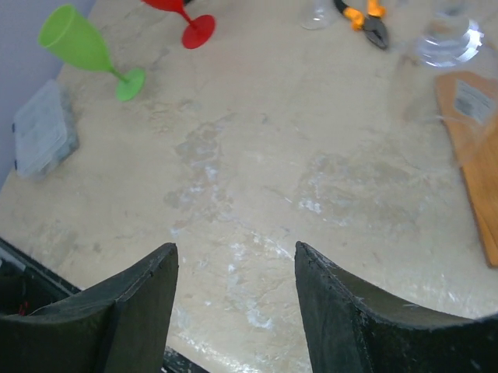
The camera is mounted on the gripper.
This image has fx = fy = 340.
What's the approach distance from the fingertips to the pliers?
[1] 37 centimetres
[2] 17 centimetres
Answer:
1
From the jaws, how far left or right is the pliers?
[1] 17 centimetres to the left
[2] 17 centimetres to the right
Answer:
2
